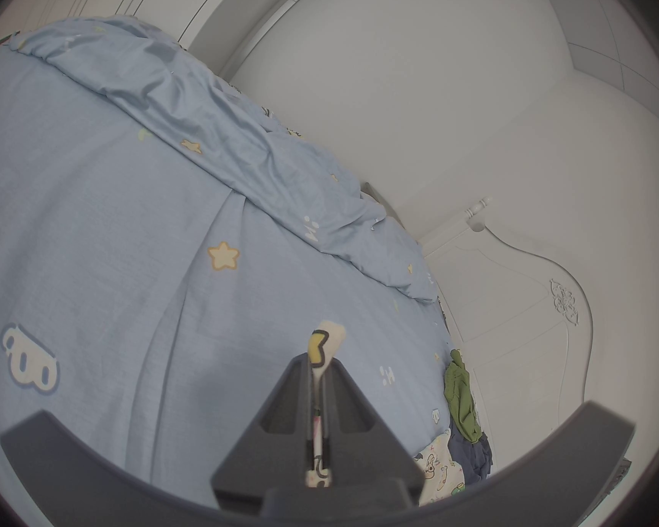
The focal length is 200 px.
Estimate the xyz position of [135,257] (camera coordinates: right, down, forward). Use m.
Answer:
(-0.158, -0.003, 0.118)

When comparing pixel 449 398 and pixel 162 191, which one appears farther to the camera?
pixel 449 398

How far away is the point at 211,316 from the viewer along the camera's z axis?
0.151 metres

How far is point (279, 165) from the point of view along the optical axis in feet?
0.982

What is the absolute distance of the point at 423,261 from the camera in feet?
2.542

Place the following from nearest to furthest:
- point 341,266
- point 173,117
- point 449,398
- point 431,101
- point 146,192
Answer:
1. point 146,192
2. point 173,117
3. point 341,266
4. point 449,398
5. point 431,101

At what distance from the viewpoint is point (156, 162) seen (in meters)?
0.169

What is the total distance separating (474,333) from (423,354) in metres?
0.560

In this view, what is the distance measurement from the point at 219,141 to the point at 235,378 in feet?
1.021

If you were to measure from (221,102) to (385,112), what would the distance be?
3.870 feet

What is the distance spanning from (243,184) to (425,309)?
27.82 inches

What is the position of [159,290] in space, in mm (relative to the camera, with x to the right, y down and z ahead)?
(-134, 23, 125)

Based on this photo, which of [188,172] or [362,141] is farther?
[362,141]

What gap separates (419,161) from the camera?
1312mm

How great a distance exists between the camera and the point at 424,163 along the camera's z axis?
1327mm

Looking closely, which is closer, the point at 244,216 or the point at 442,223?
the point at 244,216

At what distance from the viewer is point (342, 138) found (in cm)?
114.1

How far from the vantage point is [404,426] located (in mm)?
260

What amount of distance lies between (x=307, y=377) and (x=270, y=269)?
0.581ft

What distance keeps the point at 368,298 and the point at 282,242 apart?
21.0 centimetres

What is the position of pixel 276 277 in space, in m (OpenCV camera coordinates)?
(-0.065, 0.017, 0.236)

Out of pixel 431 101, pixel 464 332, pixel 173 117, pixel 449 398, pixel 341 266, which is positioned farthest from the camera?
pixel 431 101

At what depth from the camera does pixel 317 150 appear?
48.3cm
